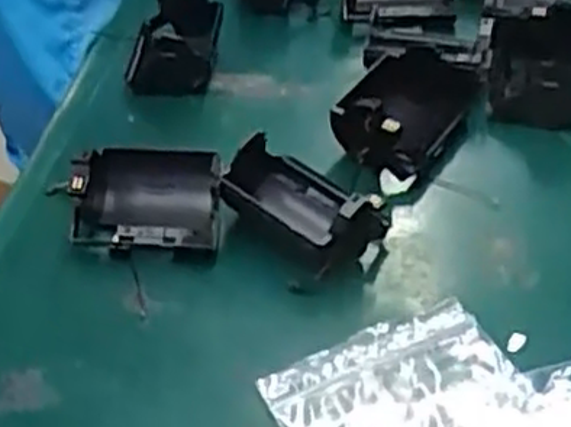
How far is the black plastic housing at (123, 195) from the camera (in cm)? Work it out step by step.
Endpoints: (46, 194), (219, 198)
Actual size: about 8.3 cm
Size in pixels = sqrt((219 - 46)^2 + (198 - 194)^2) = 173 px
Focal length: about 930 px
Distance from the camera = focal length * actual size / size in pixels = 930 * 8.3 / 173 = 44.6 cm
